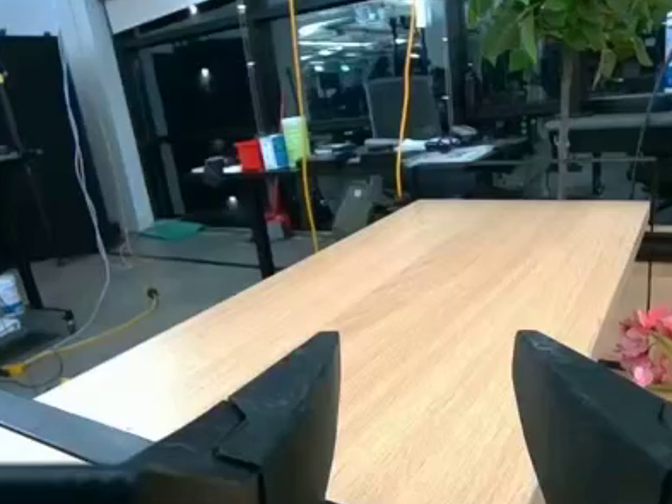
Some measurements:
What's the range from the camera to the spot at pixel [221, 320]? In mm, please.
270

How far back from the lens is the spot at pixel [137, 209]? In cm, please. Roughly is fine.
486

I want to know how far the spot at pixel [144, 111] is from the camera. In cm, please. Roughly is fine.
483

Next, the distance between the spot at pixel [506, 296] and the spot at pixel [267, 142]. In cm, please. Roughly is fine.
246

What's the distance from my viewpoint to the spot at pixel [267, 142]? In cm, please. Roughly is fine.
263

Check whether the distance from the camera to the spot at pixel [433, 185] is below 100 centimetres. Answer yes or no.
no

